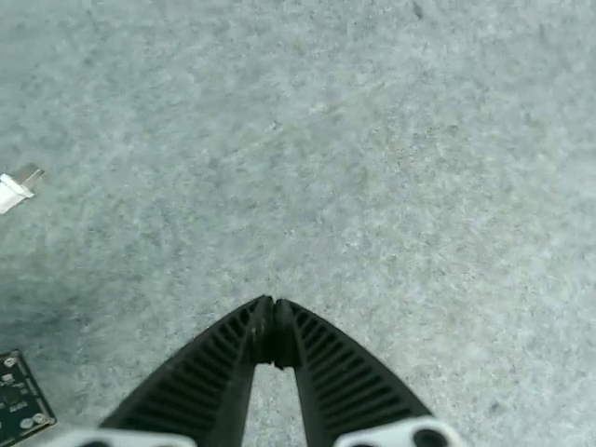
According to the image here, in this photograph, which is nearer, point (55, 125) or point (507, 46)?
point (55, 125)

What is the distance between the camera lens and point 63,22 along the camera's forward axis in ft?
0.877

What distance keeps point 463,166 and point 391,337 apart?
0.126 metres

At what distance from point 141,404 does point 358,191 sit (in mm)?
212

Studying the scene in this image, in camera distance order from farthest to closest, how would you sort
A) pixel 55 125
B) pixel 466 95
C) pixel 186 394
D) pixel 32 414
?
pixel 466 95 > pixel 55 125 > pixel 32 414 > pixel 186 394

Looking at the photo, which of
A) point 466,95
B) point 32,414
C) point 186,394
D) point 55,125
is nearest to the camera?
point 186,394

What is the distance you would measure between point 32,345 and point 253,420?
13.1cm

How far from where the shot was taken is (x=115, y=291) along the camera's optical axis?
244mm

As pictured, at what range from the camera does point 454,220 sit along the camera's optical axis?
0.282 metres

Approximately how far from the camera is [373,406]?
85mm

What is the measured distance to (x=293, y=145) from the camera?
0.274m

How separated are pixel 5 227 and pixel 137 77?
0.388 ft

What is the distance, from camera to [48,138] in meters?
0.254

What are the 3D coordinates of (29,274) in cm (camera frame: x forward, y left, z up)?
(23.9, 15.9, -2.8)

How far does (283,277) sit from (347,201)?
0.064m

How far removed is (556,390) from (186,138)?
0.289 meters

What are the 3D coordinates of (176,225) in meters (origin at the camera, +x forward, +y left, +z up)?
(0.255, 0.081, -0.001)

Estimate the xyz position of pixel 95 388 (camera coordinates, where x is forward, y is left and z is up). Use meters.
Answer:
(0.236, 0.120, -0.092)

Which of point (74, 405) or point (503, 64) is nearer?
point (74, 405)

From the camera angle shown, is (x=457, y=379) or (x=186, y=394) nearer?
(x=186, y=394)

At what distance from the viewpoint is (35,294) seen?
0.238 metres

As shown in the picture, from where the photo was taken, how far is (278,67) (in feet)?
0.925

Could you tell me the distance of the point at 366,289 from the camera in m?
0.266
